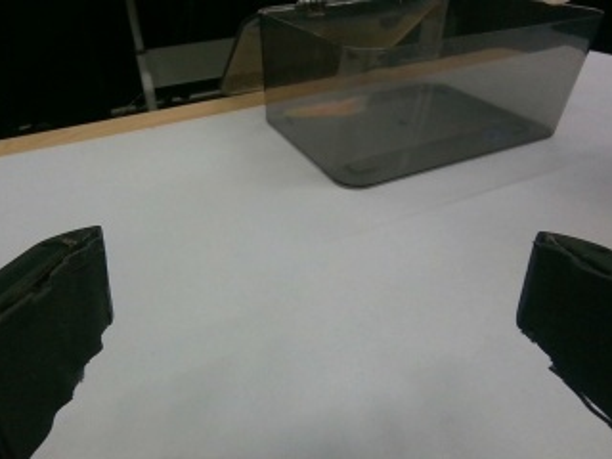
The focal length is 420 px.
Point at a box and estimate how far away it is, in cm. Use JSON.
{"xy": [414, 85], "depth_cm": 27.2}
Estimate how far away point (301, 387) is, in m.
0.182
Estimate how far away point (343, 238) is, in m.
0.264
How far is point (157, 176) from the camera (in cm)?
33.4
